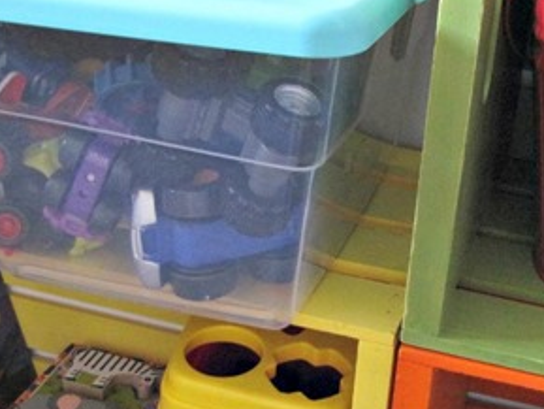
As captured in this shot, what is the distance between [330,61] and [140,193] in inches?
6.6

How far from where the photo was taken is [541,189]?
783 millimetres

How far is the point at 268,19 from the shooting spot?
0.63m

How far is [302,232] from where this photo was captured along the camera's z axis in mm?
755

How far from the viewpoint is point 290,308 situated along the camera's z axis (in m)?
0.77

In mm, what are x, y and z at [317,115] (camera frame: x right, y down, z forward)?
(30, -58, 712)

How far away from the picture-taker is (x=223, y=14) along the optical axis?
25.3 inches

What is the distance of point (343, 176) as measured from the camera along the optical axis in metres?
0.83

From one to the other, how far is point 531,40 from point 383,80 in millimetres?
121

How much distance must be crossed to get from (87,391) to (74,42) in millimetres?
515

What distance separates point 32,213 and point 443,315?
31 cm

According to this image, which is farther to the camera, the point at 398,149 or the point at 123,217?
the point at 398,149

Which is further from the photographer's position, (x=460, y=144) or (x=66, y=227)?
(x=66, y=227)

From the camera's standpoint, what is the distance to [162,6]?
65cm

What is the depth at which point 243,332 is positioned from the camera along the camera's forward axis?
0.92m

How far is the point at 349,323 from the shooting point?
76cm

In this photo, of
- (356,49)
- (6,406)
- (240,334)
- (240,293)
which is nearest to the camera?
(356,49)

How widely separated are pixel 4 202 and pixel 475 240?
37cm

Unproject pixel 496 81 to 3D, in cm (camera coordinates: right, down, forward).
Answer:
(17, -9, 80)

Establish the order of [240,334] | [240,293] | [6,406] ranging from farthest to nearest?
[6,406] → [240,334] → [240,293]

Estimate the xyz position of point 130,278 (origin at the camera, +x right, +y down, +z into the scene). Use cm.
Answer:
(-10, 5, 79)

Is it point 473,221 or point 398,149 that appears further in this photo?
point 398,149

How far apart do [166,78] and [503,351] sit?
0.30m
